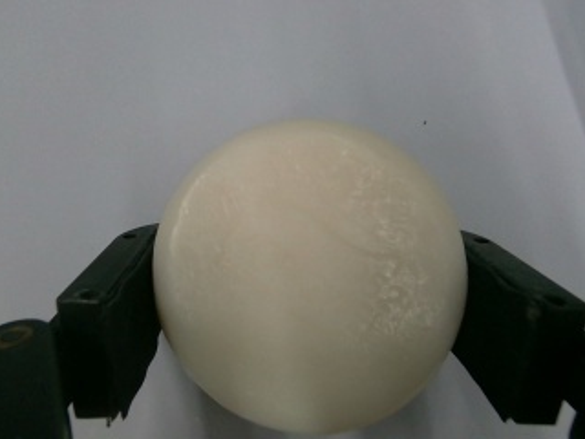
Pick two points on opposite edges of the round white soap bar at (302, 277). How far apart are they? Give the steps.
True span: about 5.4 cm
Endpoints: (154, 277), (465, 277)
Span in the image = 465 - 154 = 311 px
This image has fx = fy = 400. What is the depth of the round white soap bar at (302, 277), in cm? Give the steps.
Depth = focal length * true span / span in the image = 400 * 5.4 / 311 = 6.9 cm
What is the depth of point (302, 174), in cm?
6.8
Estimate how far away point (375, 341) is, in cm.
6.3
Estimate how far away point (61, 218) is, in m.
0.11
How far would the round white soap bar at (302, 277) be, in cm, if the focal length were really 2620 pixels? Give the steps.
Depth = focal length * true span / span in the image = 2620 * 5.4 / 311 = 45.5 cm
